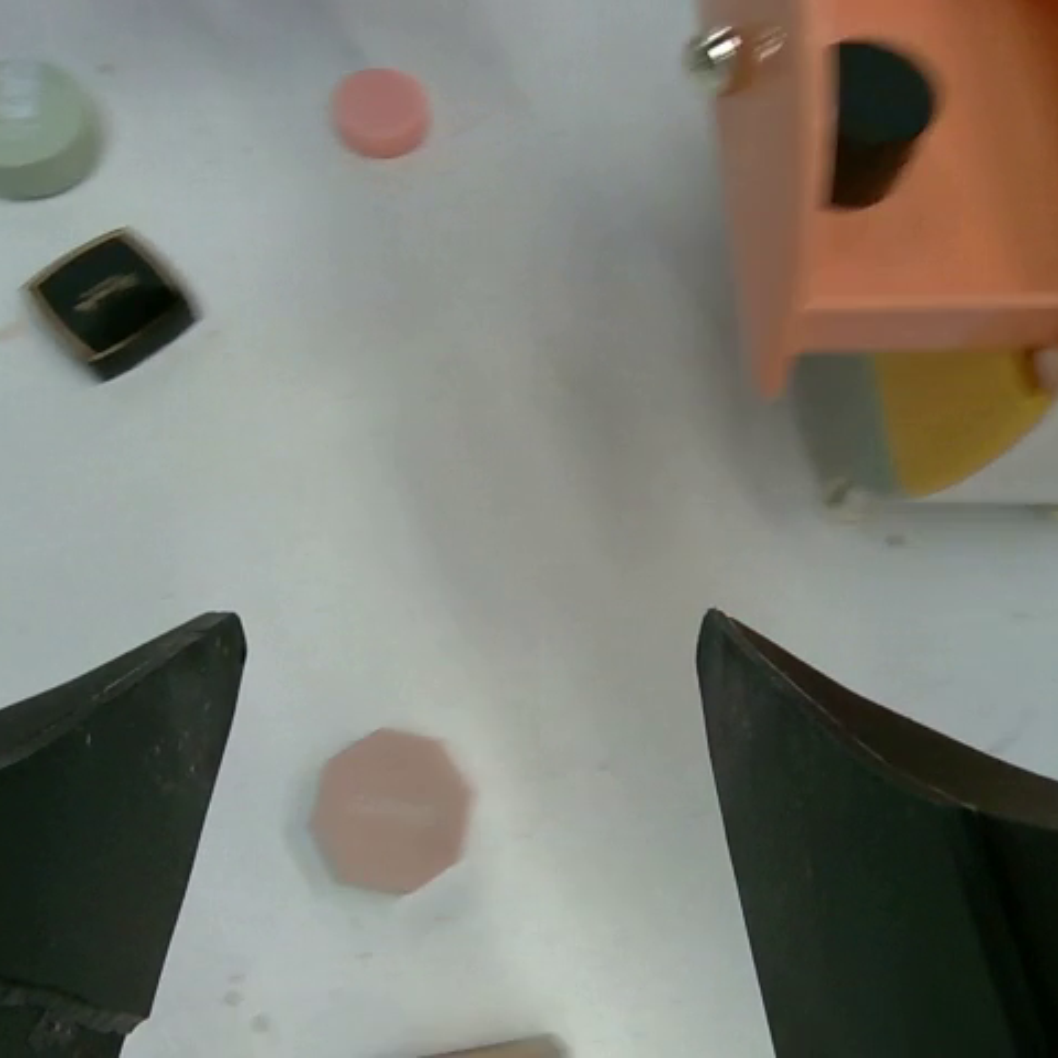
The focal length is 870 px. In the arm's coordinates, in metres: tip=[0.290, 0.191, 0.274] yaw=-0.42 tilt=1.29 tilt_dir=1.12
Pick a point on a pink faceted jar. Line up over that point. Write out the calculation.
Pink faceted jar: at (391, 810)
Going straight down, the gripper lands at: (431, 793)
Gap right in the image ≈ -0.017 m
Gap up in the image ≈ -0.006 m
Image right, in the arm's axes = (cos(yaw), sin(yaw)) = (cos(-0.42), sin(-0.42)) = (0.913, -0.408)
Image up, in the arm's axes = (-sin(yaw), cos(yaw)) = (0.408, 0.913)
Move = gap right × image right + gap up × image up = -0.017 × (0.913, -0.408) + (-0.006) × (0.408, 0.913) = (-0.018, 0.001) m
Goal = tip + move = (0.290, 0.191) + (-0.018, 0.001) = (0.272, 0.192) m
Length of the move = √((-0.018)² + 0.001²) = 0.018 m
Lined up already (within 0.02 m)? 0.018 < 0.02, so yes
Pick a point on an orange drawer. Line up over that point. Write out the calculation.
Orange drawer: at (946, 221)
Going straight down, the gripper lands at: (431, 793)
Gap right in the image ≈ 0.163 m
Gap up in the image ≈ 0.172 m
Image right, in the arm's axes = (cos(yaw), sin(yaw)) = (cos(-0.42), sin(-0.42)) = (0.913, -0.408)
Image up, in the arm's axes = (-sin(yaw), cos(yaw)) = (0.408, 0.913)
Move = gap right × image right + gap up × image up = 0.163 × (0.913, -0.408) + 0.172 × (0.408, 0.913) = (0.219, 0.091) m
Goal = tip + move = (0.290, 0.191) + (0.219, 0.091) = (0.509, 0.282) m
Length of the move = √(0.219² + 0.091²) = 0.237 m
Lined up already (within 0.02 m)? 0.237 ≥ 0.02, so no
